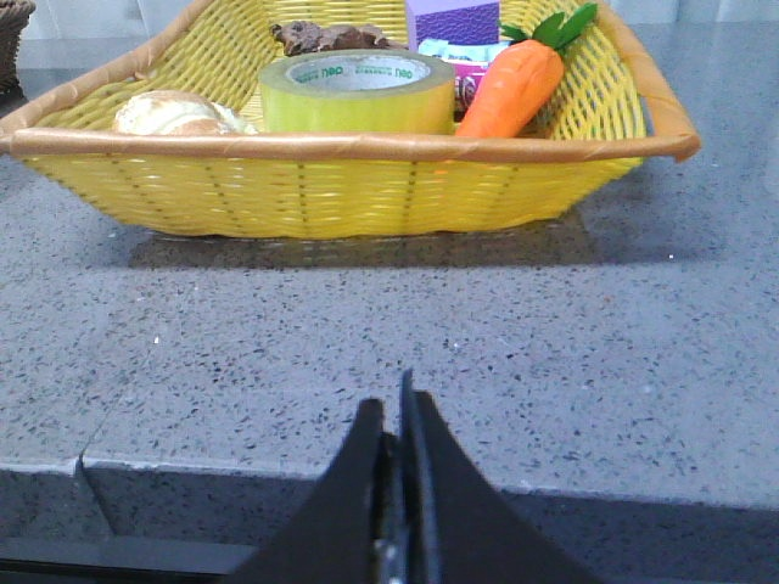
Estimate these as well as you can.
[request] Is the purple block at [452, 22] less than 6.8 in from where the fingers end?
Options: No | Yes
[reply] No
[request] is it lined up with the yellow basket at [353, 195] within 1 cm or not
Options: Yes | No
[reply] No
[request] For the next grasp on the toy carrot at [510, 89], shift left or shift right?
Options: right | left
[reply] right
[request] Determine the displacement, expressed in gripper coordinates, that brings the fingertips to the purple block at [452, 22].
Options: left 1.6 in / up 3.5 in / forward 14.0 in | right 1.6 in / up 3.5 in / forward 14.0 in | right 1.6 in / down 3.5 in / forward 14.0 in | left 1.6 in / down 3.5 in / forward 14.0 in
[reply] right 1.6 in / up 3.5 in / forward 14.0 in
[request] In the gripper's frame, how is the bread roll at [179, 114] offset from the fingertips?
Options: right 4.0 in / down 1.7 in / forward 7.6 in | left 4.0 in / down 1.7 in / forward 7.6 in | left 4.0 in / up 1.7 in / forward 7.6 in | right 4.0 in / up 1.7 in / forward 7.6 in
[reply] left 4.0 in / up 1.7 in / forward 7.6 in
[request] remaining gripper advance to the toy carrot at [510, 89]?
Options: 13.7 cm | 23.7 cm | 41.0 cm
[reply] 23.7 cm
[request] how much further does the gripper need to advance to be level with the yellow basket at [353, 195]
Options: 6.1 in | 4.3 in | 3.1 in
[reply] 6.1 in
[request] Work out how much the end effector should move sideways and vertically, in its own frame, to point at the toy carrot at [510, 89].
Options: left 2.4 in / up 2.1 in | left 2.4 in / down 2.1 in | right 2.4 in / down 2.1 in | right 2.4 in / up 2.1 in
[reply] right 2.4 in / up 2.1 in
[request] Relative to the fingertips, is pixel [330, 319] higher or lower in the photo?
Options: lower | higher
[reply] higher
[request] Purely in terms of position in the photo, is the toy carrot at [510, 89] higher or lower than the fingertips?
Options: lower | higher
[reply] higher
